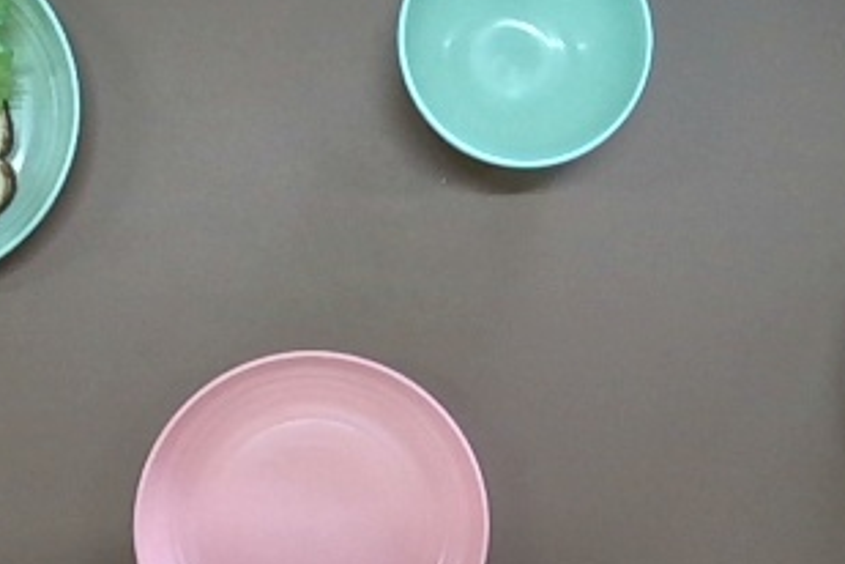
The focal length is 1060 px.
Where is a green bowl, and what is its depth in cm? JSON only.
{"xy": [526, 17], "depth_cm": 59.7}
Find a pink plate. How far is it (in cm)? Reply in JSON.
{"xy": [313, 496], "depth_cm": 61.7}
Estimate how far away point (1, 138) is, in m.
0.593
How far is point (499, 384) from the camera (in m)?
0.618
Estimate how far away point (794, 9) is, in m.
0.613
